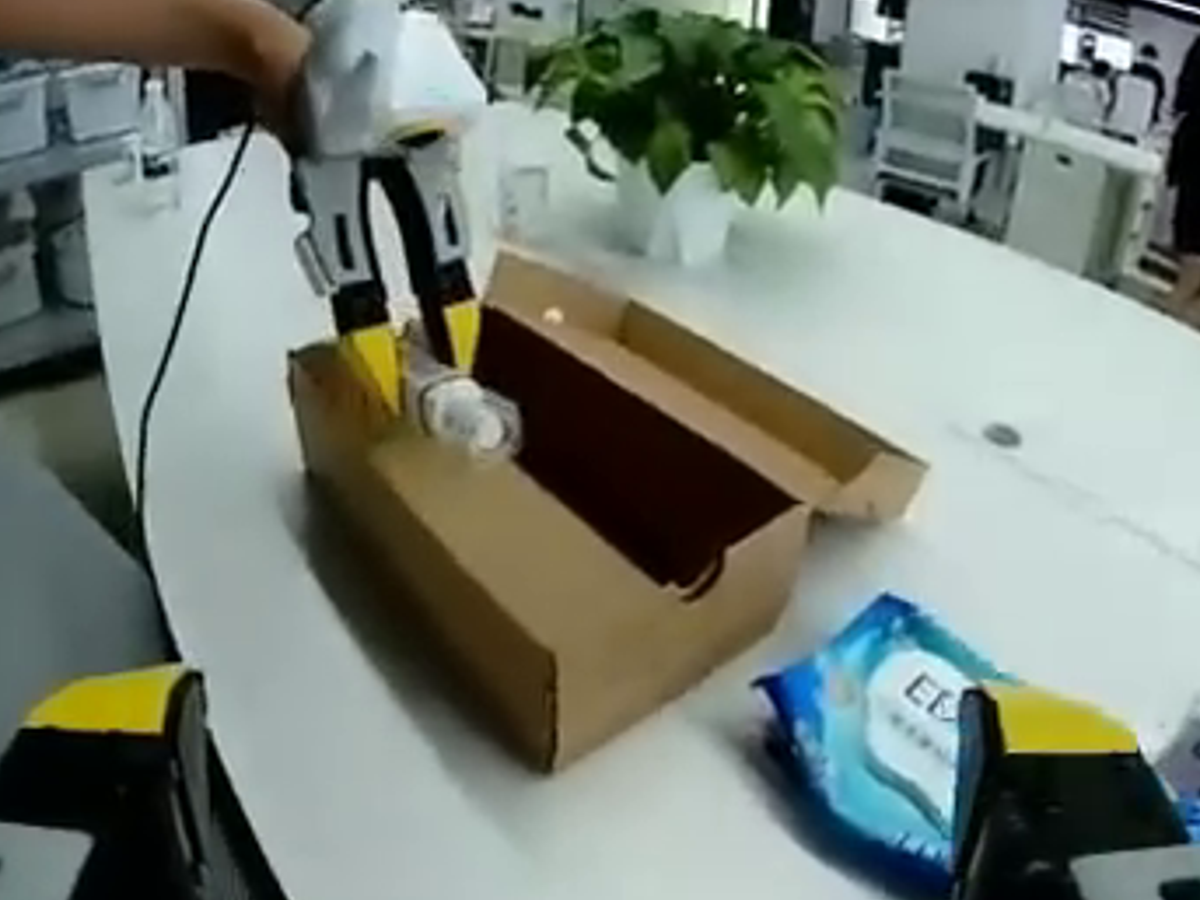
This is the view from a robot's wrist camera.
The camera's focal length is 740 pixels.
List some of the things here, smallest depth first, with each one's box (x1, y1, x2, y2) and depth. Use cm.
1. blue wipes packet: [756, 595, 1008, 900]; 28.0 cm
2. cardboard box: [290, 256, 924, 770]; 42.8 cm
3. green potted plant: [528, 11, 840, 263]; 75.7 cm
4. white office chair: [871, 74, 987, 221]; 307.2 cm
5. white office chair: [1106, 70, 1158, 140]; 404.4 cm

